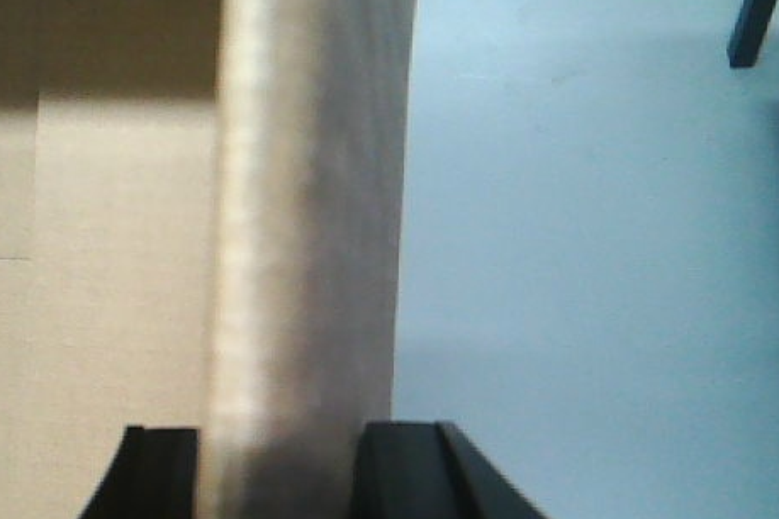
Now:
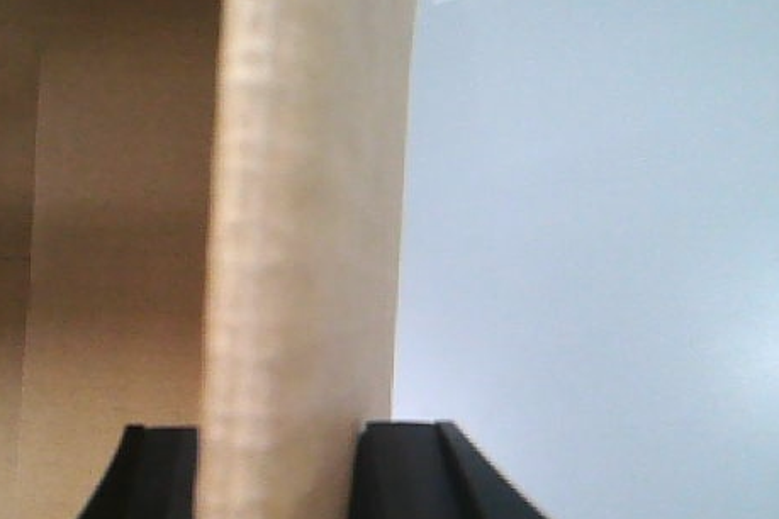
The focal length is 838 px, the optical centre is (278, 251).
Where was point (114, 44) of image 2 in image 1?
[114, 46]
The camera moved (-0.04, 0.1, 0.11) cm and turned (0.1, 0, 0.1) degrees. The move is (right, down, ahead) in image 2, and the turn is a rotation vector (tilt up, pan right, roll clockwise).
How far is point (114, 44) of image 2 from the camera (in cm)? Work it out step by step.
Same point in image 1: (114, 46)
Lens distortion: small
With the camera's turn undone = (114, 46) rotated by (-0.1, 0, -0.1) degrees = (114, 48)
Disparity in y = 48 − 44 = 4 px, too small to triangulate
Depth by eye ≈ 32.6 cm
